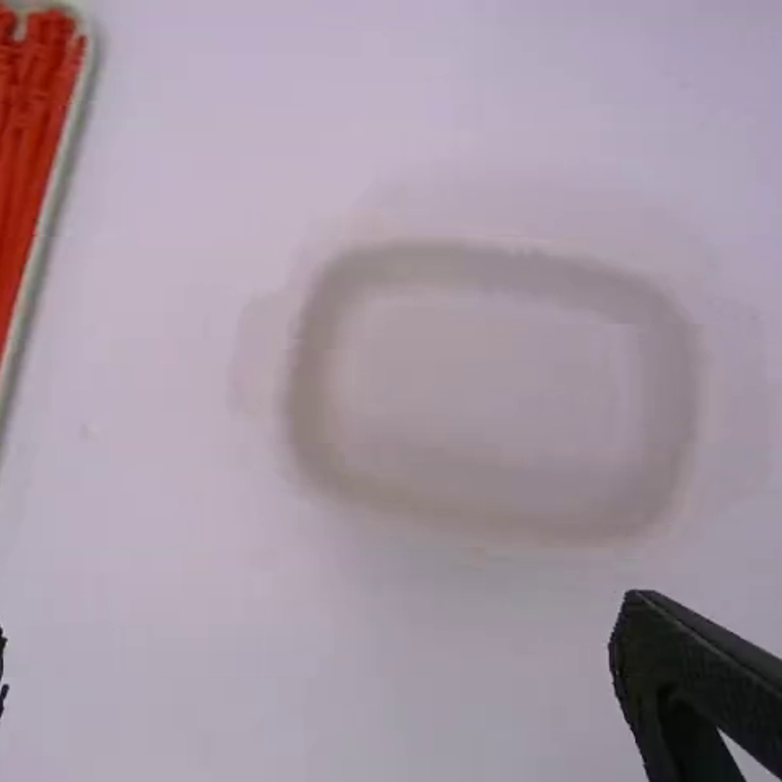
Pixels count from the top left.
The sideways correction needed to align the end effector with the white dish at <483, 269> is 88 mm to the right.
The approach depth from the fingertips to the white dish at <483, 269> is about 249 mm.
